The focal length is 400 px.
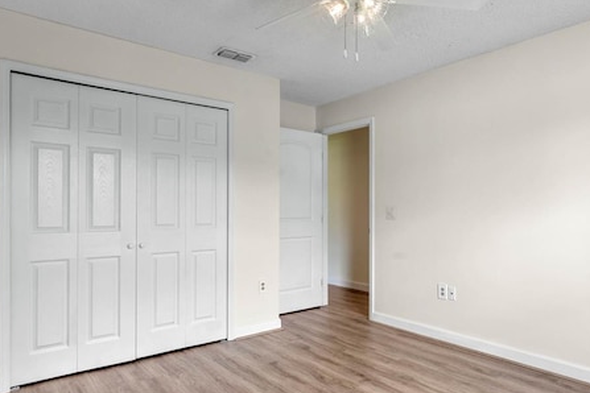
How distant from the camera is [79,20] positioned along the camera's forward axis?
297 centimetres

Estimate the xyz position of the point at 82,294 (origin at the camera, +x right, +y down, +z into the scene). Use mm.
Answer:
(-1546, 730, 3043)

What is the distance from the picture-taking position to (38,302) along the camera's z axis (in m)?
2.89

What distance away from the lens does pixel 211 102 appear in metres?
3.70

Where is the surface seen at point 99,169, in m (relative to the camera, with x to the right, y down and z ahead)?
(-1.45, -0.20, 3.14)

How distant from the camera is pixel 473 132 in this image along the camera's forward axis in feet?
10.9

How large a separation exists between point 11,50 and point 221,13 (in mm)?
1414

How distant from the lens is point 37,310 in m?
2.88

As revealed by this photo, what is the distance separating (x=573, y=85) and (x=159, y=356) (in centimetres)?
382

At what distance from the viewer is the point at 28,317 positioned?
284 cm

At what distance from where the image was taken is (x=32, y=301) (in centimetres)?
287

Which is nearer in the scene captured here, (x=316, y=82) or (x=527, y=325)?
(x=527, y=325)

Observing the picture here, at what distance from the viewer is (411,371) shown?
2.84 m

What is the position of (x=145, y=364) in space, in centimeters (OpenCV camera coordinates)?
(-115, 132, 316)

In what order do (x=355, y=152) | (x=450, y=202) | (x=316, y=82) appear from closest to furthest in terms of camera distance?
(x=450, y=202), (x=316, y=82), (x=355, y=152)

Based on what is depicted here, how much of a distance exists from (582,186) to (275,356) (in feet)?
8.74

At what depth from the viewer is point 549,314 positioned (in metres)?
2.76

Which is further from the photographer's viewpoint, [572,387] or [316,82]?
[316,82]

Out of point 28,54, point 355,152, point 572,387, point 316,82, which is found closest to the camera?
point 572,387

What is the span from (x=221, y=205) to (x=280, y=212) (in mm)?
1012

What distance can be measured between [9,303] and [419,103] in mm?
3633

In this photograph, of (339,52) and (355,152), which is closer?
(339,52)

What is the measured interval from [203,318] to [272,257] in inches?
34.4
